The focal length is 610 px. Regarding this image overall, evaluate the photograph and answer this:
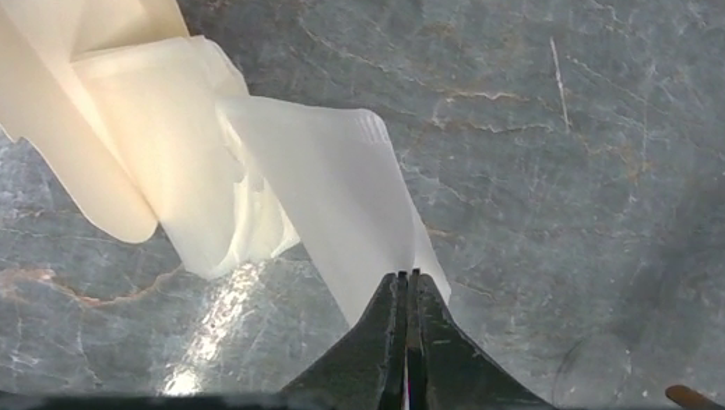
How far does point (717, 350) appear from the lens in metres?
0.56

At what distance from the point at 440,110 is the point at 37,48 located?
21.8 cm

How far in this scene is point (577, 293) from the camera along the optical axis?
0.47 metres

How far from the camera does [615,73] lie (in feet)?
1.40

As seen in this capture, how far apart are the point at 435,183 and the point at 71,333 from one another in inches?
8.81

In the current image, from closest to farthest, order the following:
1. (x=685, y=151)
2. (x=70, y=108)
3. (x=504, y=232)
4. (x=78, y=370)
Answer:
(x=70, y=108)
(x=78, y=370)
(x=504, y=232)
(x=685, y=151)

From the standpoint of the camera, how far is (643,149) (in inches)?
17.96

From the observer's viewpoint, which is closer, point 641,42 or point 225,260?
point 225,260

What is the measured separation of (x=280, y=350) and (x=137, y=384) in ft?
0.27

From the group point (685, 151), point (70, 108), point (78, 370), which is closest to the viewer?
point (70, 108)

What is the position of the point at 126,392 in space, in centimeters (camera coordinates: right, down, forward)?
(-13.3, 10.7, 35.3)

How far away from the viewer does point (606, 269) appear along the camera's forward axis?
0.47 meters

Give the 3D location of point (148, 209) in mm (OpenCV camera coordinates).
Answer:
(-105, 2, 308)

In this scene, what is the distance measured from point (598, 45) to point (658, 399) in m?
0.34

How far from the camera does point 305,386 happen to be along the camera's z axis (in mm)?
80

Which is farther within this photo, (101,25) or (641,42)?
(641,42)

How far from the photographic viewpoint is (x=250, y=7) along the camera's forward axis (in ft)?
1.05

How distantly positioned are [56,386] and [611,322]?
1.320ft

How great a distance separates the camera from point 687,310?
528 millimetres

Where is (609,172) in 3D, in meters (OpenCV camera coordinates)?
(0.190, -0.025, 0.449)

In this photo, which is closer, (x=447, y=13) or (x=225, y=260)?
(x=225, y=260)

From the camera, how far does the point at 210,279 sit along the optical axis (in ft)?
1.07

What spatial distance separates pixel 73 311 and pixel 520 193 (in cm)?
28.5
